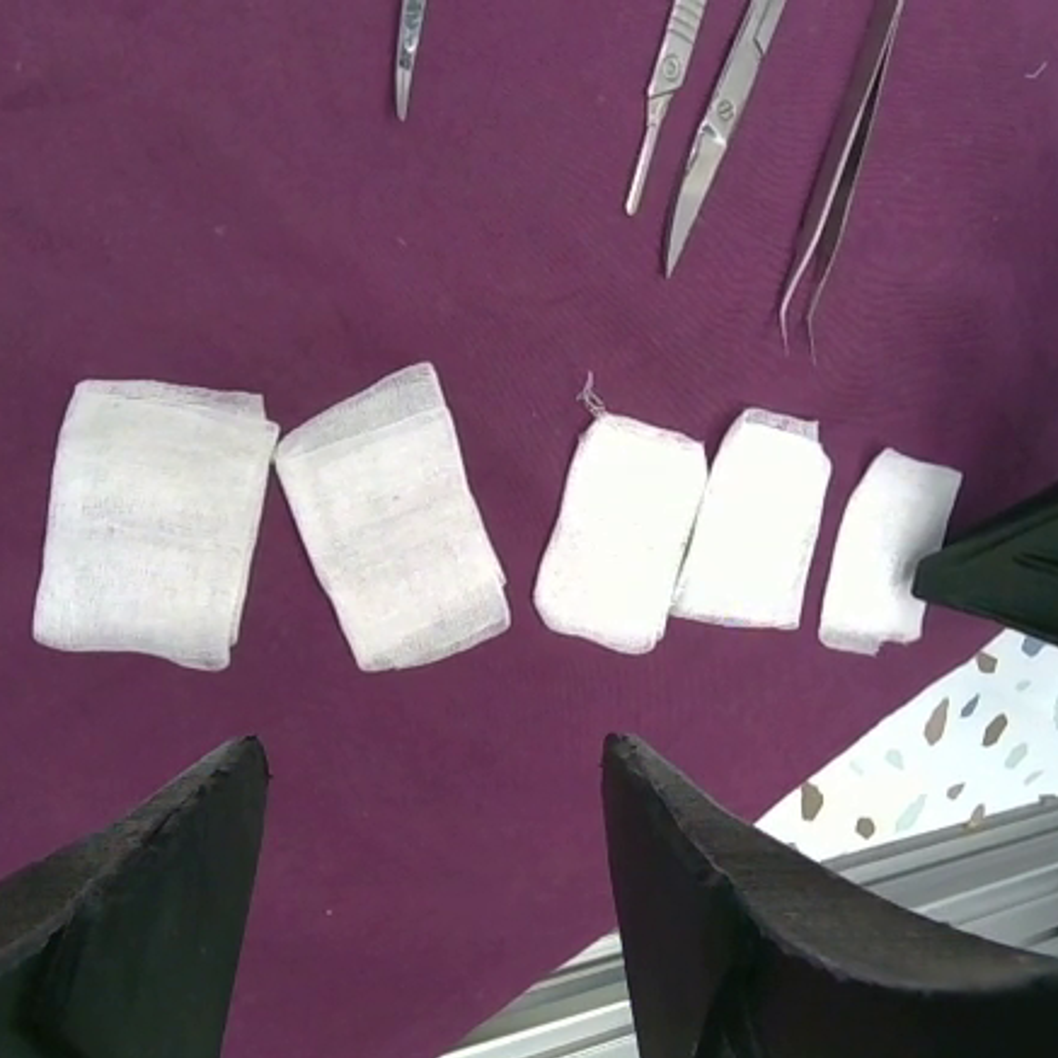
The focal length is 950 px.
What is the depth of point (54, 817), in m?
0.239
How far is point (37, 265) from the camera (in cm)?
20.1
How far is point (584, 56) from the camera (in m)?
0.237
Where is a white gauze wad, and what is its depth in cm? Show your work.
Position in the image: (163, 461)
Edge pixels: (138, 652), (174, 386)
Size in the image = √((174 − 138)² + (652 − 386)²) = 268 px
Real size ≈ 6.6 cm
Distance from the camera = focal length × real size ÷ size in the image = 950 × 6.6 ÷ 268 = 23.4 cm
